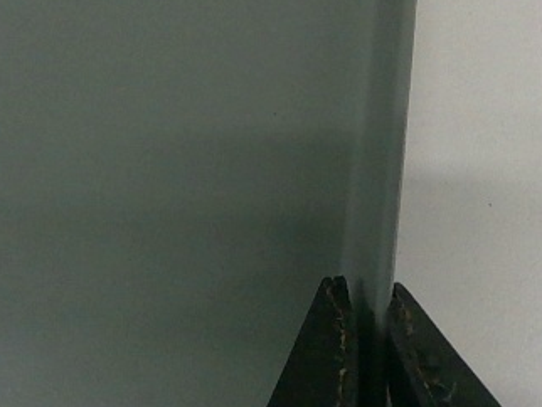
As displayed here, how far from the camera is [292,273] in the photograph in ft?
0.38

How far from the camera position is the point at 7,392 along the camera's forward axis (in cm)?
11.4

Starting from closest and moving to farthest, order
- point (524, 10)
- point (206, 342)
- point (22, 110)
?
point (206, 342)
point (22, 110)
point (524, 10)

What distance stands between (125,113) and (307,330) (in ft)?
0.22

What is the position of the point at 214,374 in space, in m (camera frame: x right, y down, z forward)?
(-0.009, 0.027, 0.110)

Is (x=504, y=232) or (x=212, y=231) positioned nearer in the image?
(x=212, y=231)

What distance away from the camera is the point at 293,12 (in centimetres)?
13.7

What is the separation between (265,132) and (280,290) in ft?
0.10

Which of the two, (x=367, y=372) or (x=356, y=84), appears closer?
(x=367, y=372)

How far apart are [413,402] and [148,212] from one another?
6.4cm

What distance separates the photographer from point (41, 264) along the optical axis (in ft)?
0.40

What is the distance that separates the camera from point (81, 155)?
131 millimetres

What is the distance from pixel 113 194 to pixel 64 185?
0.034 ft

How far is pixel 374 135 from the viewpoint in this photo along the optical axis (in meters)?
0.13

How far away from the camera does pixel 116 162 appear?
0.13 m

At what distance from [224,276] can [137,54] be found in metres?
0.05

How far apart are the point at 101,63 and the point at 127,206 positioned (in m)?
0.03

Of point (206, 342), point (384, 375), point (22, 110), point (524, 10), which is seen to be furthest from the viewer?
point (524, 10)

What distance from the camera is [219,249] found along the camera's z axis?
4.65 inches

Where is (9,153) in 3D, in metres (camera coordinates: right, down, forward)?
(-0.052, -0.010, 0.135)

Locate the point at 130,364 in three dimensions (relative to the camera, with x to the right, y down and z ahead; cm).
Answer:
(-2.3, 2.6, 11.2)

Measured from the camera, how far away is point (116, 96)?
5.31 inches
